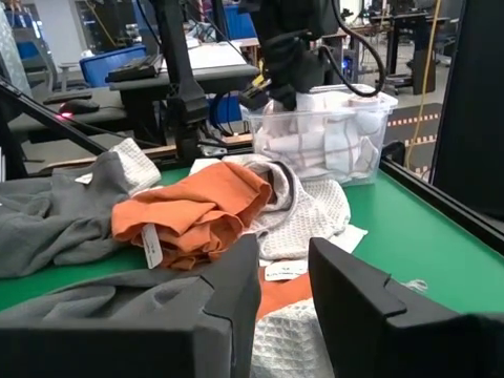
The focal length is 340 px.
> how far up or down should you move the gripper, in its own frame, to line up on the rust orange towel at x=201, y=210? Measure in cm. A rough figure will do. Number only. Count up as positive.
-11
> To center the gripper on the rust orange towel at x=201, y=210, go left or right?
left
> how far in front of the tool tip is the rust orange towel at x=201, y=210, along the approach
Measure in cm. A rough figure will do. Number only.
29
